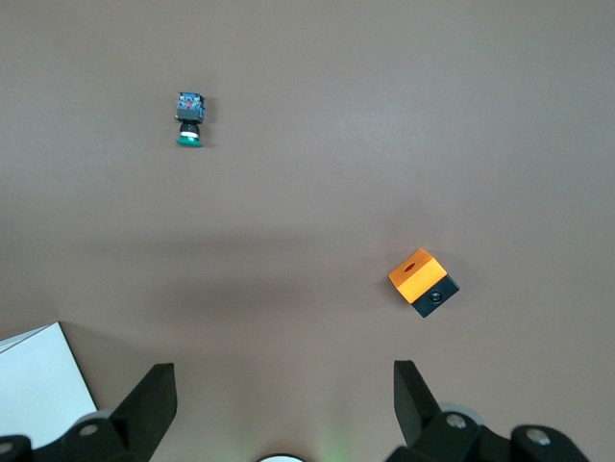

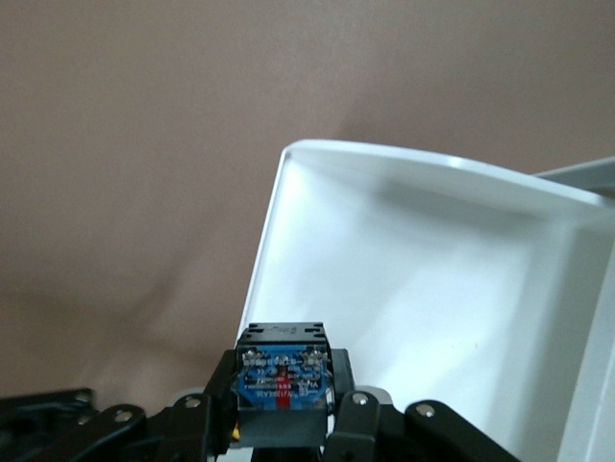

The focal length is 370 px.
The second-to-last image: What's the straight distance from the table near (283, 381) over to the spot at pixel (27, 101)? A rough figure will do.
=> The Euclidean distance from the table near (283, 381) to the spot at pixel (27, 101) measures 64cm.
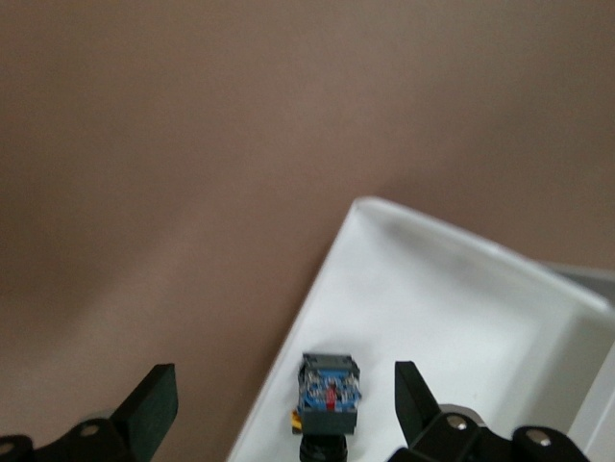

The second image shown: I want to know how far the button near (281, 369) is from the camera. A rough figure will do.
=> From where the picture was taken, the button near (281, 369) is about 13cm away.
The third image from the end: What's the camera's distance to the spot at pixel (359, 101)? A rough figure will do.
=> Along the camera's viewing axis, the spot at pixel (359, 101) is 59cm out.
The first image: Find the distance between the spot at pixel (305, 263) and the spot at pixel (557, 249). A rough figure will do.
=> Going straight from the spot at pixel (305, 263) to the spot at pixel (557, 249) covers 42cm.
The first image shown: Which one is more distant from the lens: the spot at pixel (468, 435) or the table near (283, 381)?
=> Between the spot at pixel (468, 435) and the table near (283, 381), the one lying at greater depth is the table near (283, 381).
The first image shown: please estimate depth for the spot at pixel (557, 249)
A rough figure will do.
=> Along the camera's viewing axis, the spot at pixel (557, 249) is 61cm out.
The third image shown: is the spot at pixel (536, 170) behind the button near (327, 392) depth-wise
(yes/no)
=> yes
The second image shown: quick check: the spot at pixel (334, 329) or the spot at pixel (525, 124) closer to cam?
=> Of the spot at pixel (334, 329) and the spot at pixel (525, 124), the lower depth value goes to the spot at pixel (334, 329).
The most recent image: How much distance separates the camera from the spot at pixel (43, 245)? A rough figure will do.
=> From where the picture was taken, the spot at pixel (43, 245) is about 31cm away.
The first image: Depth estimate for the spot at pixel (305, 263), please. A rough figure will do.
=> The picture puts the spot at pixel (305, 263) at a depth of 63cm.
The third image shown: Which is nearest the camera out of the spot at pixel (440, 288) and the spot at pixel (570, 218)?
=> Comparing the spot at pixel (440, 288) and the spot at pixel (570, 218), the smaller distance from the camera belongs to the spot at pixel (440, 288).
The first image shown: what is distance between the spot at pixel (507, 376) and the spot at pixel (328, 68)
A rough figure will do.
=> A string stretched from the spot at pixel (507, 376) to the spot at pixel (328, 68) would measure 61cm.
